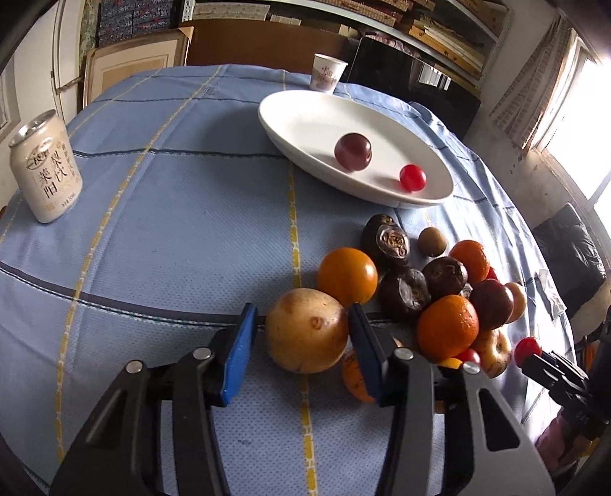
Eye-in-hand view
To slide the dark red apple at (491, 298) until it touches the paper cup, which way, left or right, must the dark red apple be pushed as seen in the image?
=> left
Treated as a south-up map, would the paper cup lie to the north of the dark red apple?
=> no
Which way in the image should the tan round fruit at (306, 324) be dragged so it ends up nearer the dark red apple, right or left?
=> right
